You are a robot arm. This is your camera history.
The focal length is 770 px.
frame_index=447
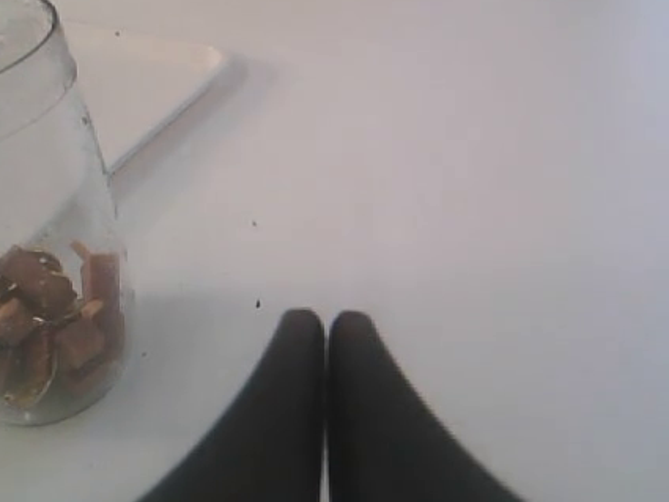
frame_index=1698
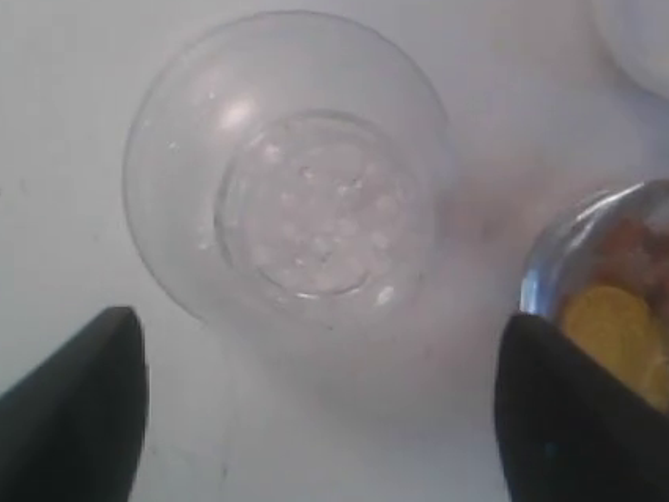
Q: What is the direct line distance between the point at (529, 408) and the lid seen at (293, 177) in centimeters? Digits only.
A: 12.3
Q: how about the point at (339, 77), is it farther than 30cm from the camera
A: No.
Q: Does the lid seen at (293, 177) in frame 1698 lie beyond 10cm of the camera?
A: Yes.
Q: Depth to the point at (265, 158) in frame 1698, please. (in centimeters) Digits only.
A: 21.5
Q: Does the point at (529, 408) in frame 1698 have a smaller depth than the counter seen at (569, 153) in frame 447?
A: Yes.
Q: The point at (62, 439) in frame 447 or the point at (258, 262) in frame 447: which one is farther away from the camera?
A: point at (258, 262) in frame 447
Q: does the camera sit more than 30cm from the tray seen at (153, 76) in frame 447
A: Yes.
